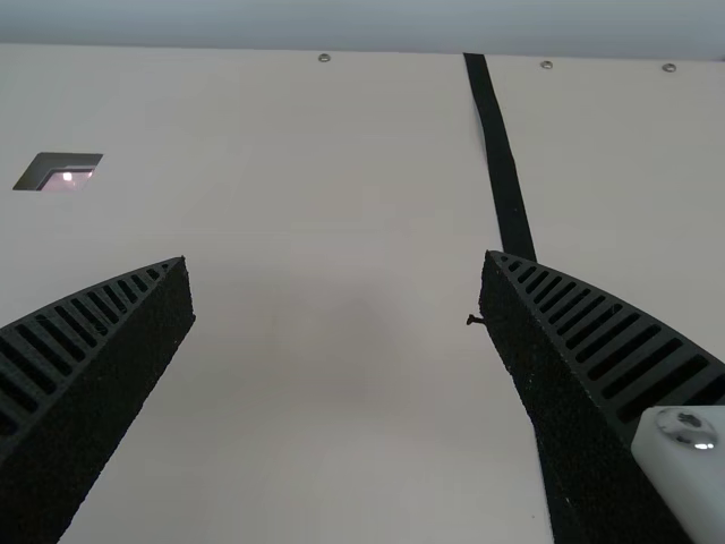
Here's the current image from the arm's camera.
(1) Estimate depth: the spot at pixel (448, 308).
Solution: Estimated at 31.4 cm.
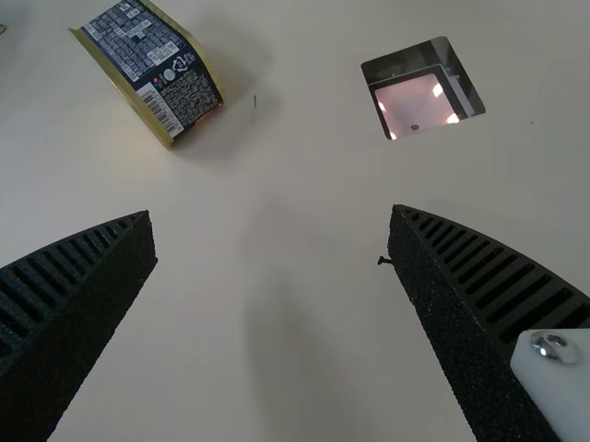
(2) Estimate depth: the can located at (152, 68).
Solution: Estimated at 19.3 cm.
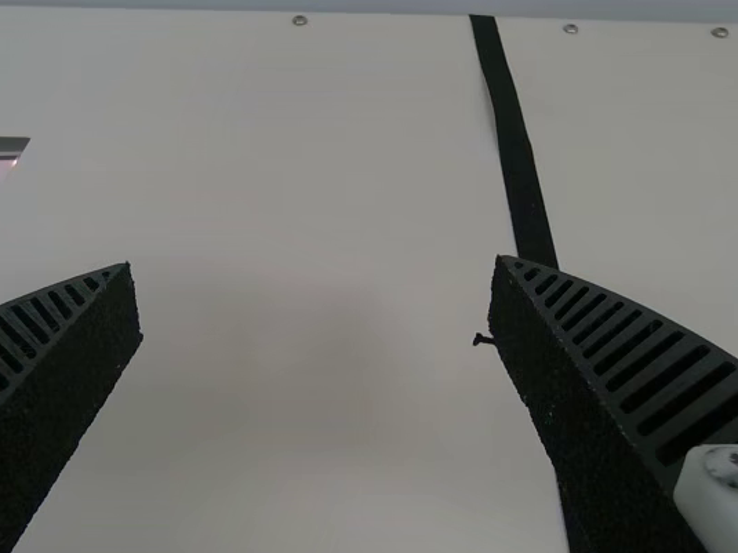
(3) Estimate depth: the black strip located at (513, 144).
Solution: Estimated at 41.3 cm.
